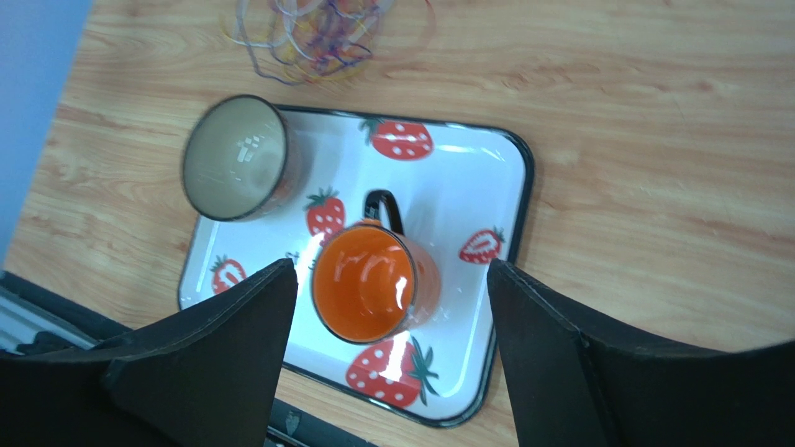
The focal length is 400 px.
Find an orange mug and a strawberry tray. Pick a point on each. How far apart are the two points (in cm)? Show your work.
Orange mug: pixel (376, 283), depth ≈ 37.7 cm
Strawberry tray: pixel (454, 168), depth ≈ 37.8 cm
Difference across the image ≈ 13.1 cm
Depth difference = 37.8 − 37.7 = 0.1 cm
Total distance = √(difference across the image² + depth difference²) = √(13.1² + 0.1²) = 13.1 cm
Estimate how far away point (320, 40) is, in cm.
46.5
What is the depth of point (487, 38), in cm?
39.3
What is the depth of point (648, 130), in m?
0.330
